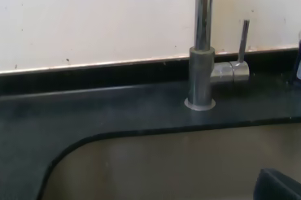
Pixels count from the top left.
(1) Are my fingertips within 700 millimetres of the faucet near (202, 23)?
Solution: yes
